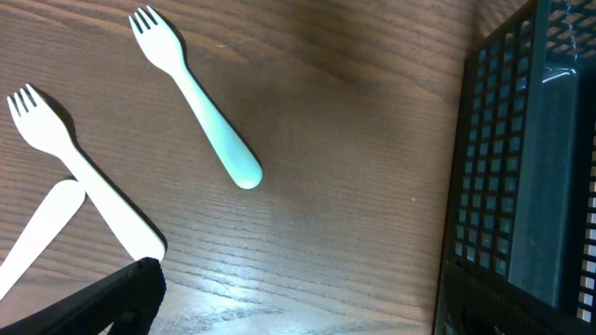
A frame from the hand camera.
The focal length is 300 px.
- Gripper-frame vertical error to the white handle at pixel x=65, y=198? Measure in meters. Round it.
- Down 0.04 meters.
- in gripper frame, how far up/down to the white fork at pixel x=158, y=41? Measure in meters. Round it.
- Up 0.06 meters.
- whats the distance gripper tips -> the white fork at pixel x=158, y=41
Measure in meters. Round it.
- 0.20 meters.
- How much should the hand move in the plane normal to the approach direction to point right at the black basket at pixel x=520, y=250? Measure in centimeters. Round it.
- Right 12 centimeters; down 4 centimeters.
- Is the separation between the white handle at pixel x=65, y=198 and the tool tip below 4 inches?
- No.
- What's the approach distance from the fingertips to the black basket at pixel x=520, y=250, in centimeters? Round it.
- 6 centimeters.
